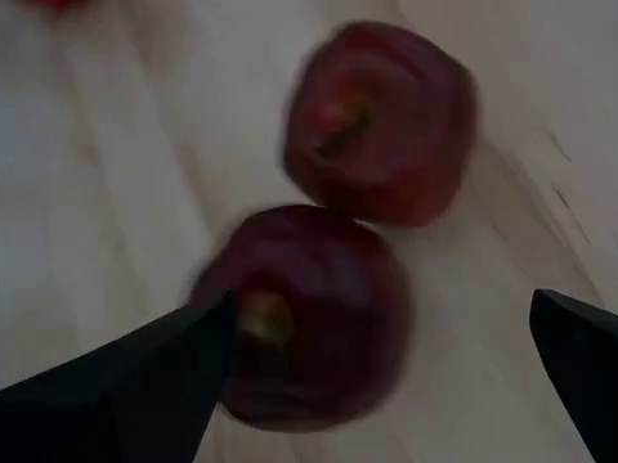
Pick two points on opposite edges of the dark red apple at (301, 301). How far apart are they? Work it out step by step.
Real size: about 6.5 cm
Edge pixels: (274, 209), (339, 423)
Size in the image = sqrt((339 - 274)^2 + (423 - 209)^2) = 224 px
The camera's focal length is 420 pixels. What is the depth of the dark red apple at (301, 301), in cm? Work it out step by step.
Depth = focal length * real size / size in the image = 420 * 6.5 / 224 = 12.2 cm
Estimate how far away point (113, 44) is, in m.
0.260
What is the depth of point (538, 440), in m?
0.155
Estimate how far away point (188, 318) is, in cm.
8.5
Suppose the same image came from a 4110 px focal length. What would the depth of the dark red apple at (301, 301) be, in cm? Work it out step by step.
Depth = focal length * real size / size in the image = 4110 * 6.5 / 224 = 119.3 cm
